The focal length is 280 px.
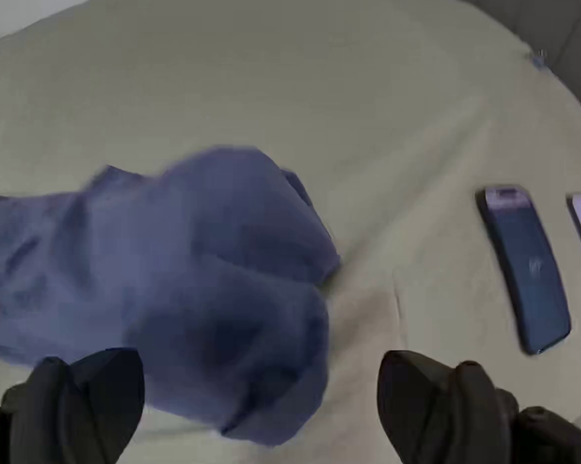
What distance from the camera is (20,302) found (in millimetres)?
149

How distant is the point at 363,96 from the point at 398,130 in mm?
55

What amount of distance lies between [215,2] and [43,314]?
55.8cm

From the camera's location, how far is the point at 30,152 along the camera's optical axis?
0.705 feet

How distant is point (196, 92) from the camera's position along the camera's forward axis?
0.257 meters

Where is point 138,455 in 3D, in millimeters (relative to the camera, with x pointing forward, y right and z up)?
(120, -89, -140)

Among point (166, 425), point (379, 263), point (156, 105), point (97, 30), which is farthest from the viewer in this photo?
point (97, 30)

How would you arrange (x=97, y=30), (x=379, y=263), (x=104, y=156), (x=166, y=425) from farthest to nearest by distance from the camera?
(x=97, y=30), (x=104, y=156), (x=379, y=263), (x=166, y=425)

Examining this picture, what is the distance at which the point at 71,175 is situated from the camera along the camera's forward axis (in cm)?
20.6

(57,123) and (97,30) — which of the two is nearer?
(57,123)

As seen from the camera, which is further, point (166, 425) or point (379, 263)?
point (379, 263)

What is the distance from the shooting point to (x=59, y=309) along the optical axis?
15.0 centimetres

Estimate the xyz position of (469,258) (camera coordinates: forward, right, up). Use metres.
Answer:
(0.192, 0.139, -0.021)

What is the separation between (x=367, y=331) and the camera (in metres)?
0.167

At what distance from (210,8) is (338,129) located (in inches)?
14.86

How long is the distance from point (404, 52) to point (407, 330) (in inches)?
13.96

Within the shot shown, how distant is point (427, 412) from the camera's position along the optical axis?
6.8 cm

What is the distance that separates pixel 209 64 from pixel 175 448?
1.191 feet

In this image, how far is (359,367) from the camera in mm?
157

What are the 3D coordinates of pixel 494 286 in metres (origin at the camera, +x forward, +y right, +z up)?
(0.183, 0.161, -0.043)

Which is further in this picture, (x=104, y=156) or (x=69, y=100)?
(x=69, y=100)

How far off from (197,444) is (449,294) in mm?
191

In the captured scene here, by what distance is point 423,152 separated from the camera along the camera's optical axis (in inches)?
9.21
